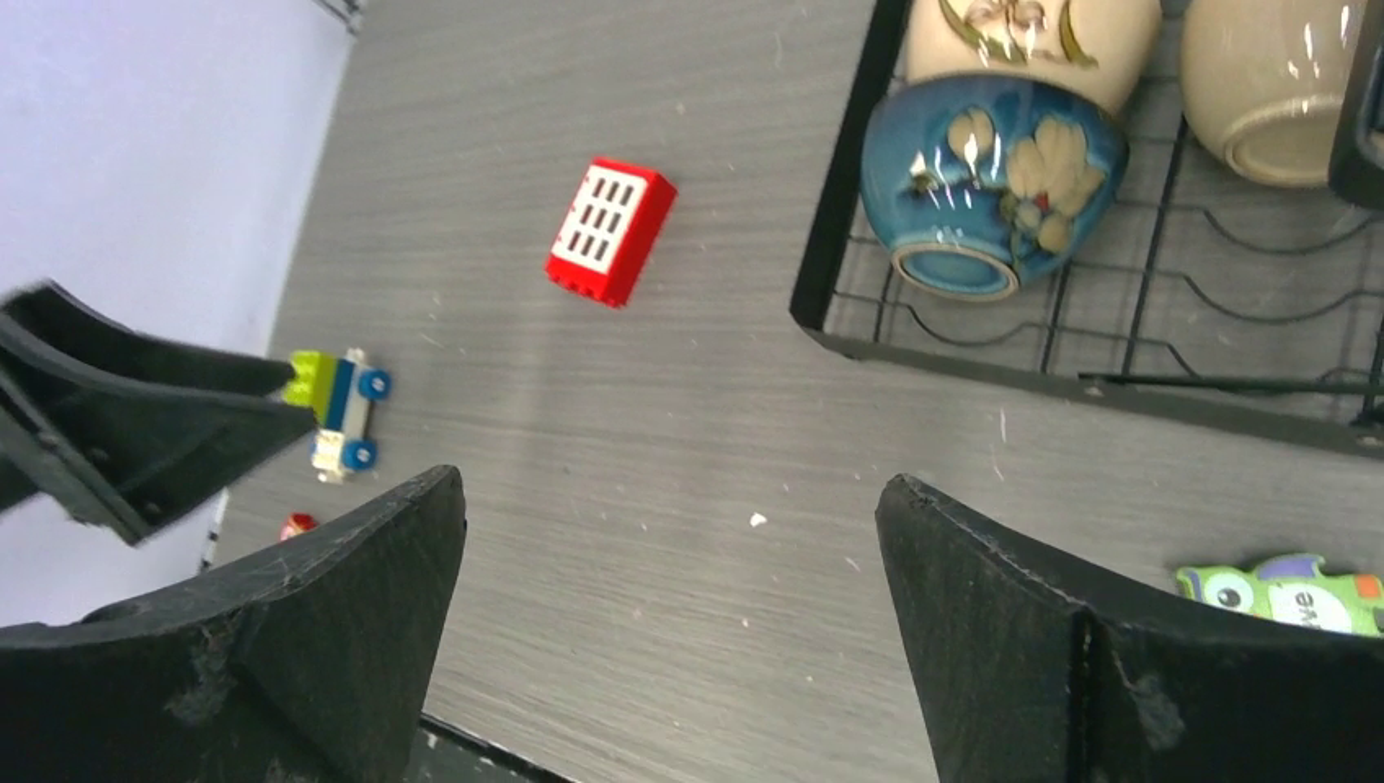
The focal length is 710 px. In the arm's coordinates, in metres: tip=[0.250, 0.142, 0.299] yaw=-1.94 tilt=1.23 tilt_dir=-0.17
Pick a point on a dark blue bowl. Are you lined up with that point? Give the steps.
Dark blue bowl: pixel (996, 154)
Going straight down, the gripper lands at: (926, 568)
Error right in the picture ≈ 0.070 m
Error up in the picture ≈ 0.158 m
Picture right, in the arm's axes = (cos(yaw), sin(yaw)) = (cos(-1.94), sin(-1.94)) = (-0.361, -0.933)
Picture up, in the arm's axes = (-sin(yaw), cos(yaw)) = (0.933, -0.361)
Move = error right · picture right + error up · picture up = 0.070 · (-0.361, -0.933) + 0.158 · (0.933, -0.361) = (0.122, -0.122) m
Target = tip + move = (0.250, 0.142) + (0.122, -0.122) = (0.372, 0.020) m
Distance to move = √(0.122² + (-0.122)²) = 0.173 m
Lined up (within 0.02 m)? 0.173 ≥ 0.02, so no
